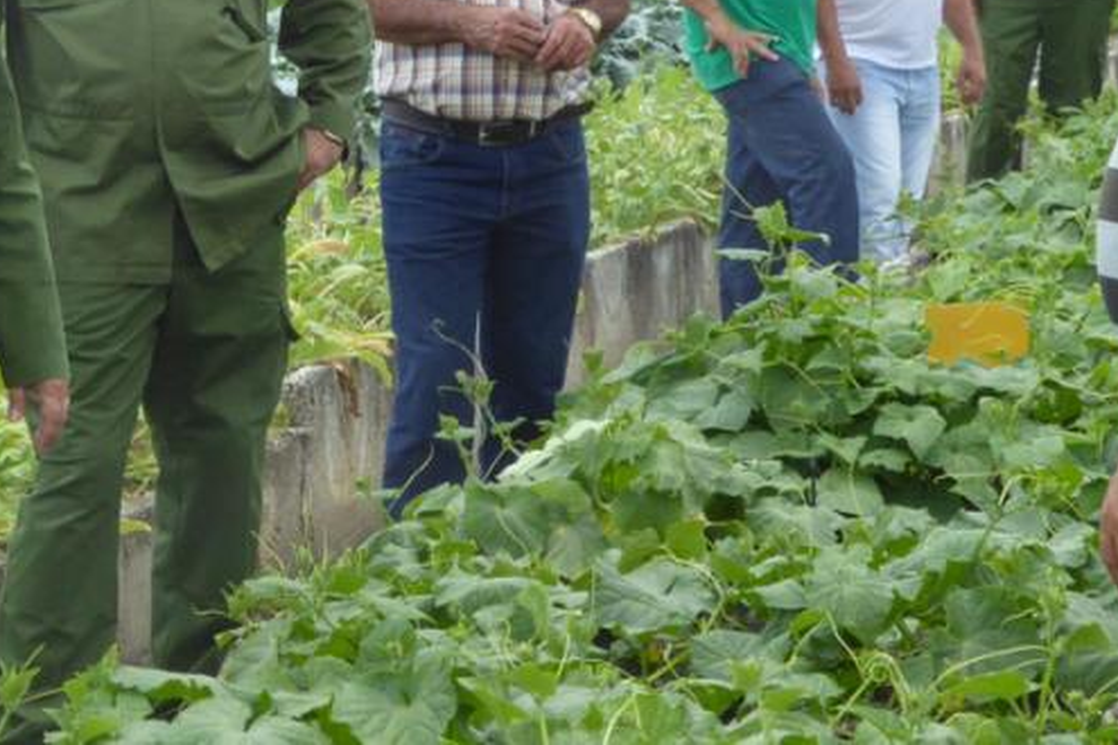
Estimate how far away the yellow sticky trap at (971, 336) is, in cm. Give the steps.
Edge pixels: (927, 332), (1030, 332)
Physical size ~ 20.6 cm
Size in pixels = 1030 - 927 = 103 px
Focal length ~ 2240 px
Distance from the camera = focal length * physical size / size in pixels = 2240 * 20.6 / 103 = 448.0 cm
